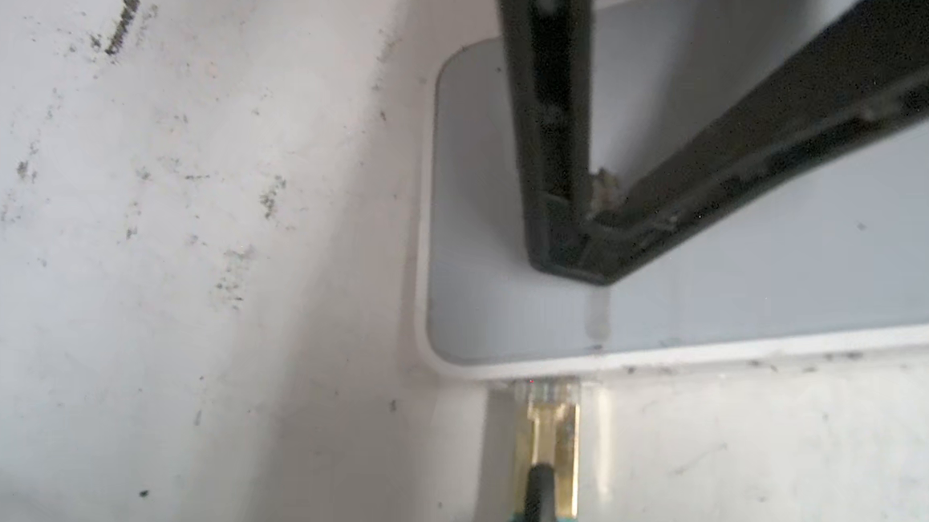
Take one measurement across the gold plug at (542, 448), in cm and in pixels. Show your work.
Physical size ≈ 1.1 cm
Endpoints: (515, 448), (577, 449)
Size in the image = √((577 - 515)² + (449 - 448)²) = 62 px
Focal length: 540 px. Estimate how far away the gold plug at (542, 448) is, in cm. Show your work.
Depth = focal length × physical size / size in the image = 540 × 1.1 / 62 = 9.6 cm
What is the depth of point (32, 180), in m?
0.199
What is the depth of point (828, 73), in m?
0.060
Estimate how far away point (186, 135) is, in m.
0.175
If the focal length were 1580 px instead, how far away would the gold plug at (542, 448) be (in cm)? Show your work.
Depth = focal length × physical size / size in the image = 1580 × 1.1 / 62 = 28.0 cm
